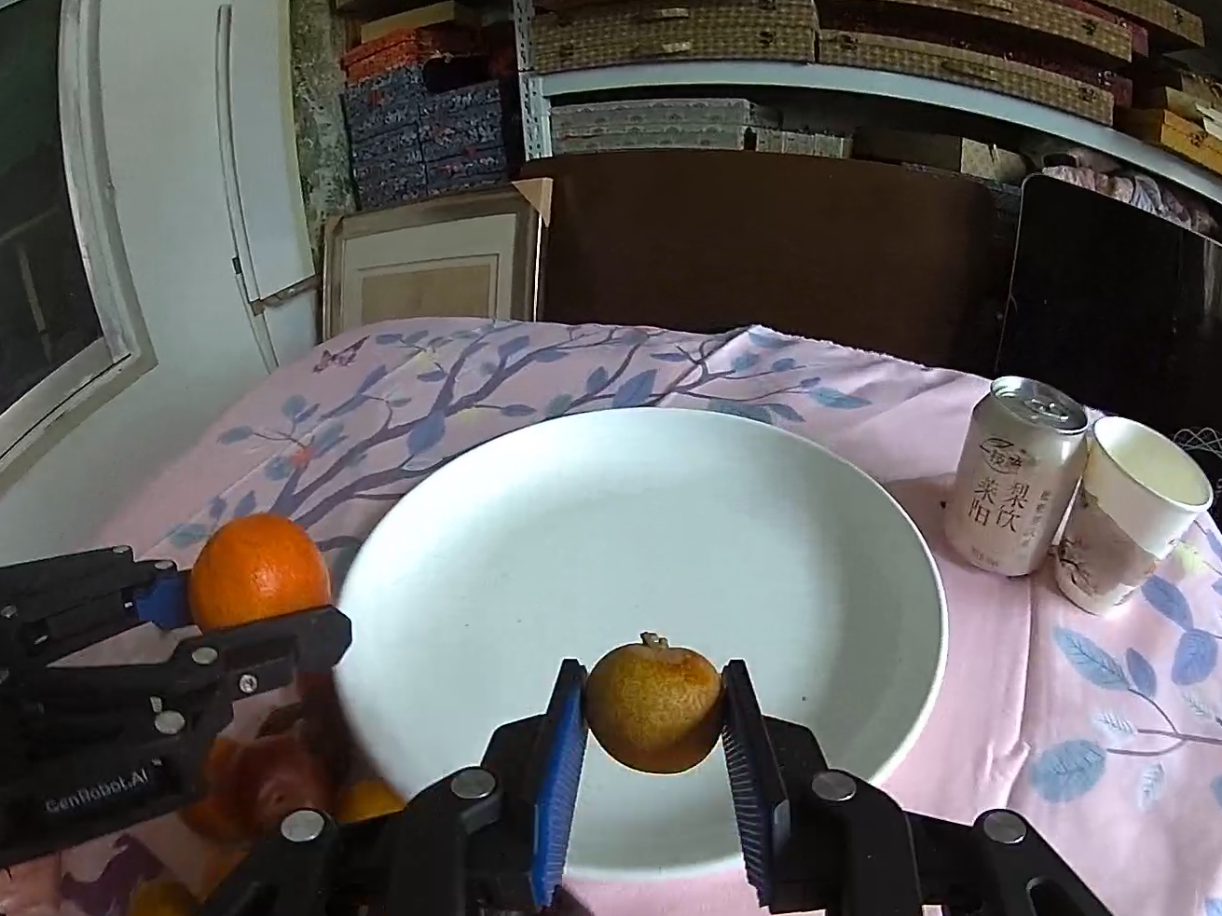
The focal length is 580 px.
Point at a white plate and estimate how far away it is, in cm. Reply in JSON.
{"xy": [726, 534], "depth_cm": 28.9}
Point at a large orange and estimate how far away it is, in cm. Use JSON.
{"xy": [260, 564], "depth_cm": 13.2}
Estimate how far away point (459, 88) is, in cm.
99.9
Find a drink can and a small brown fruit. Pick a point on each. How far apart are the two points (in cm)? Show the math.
Drink can: at (1022, 463), depth ≈ 22.4 cm
Small brown fruit: at (653, 694), depth ≈ 10.7 cm
Difference across the image ≈ 18.0 cm
Depth difference = 22.4 − 10.7 = 11.7 cm
Distance = √(difference across the image² + depth difference²) = √(18.0² + 11.7²) = 21.5 cm
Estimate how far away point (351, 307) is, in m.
1.199
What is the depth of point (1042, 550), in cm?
24.9
